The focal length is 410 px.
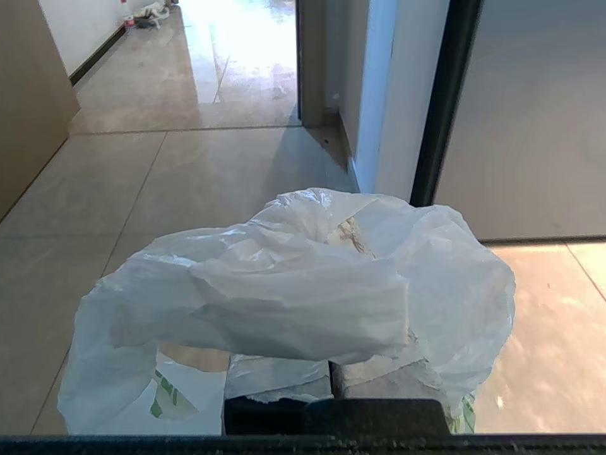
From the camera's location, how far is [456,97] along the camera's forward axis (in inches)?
32.70

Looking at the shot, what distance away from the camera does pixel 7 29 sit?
4.076ft

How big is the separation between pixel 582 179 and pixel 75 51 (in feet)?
7.436

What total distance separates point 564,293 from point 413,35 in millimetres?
684

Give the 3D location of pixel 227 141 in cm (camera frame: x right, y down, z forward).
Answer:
(-29.0, -32.4, 152.8)

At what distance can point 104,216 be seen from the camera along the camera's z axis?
120.8cm

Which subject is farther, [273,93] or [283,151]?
[273,93]

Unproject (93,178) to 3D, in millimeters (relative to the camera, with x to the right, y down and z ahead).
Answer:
(-731, -170, 1362)

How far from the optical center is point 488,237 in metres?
1.088

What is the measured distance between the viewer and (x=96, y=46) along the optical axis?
2254mm

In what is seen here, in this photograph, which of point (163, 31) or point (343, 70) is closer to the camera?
point (343, 70)

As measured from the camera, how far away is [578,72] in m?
0.812

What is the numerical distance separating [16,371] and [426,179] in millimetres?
1007

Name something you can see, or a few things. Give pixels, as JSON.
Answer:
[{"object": "trash bag", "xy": [306, 304]}]

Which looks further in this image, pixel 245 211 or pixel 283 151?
pixel 283 151

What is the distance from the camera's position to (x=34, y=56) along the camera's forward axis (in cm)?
137.9

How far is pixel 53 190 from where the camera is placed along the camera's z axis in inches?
51.41

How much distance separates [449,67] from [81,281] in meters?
0.986
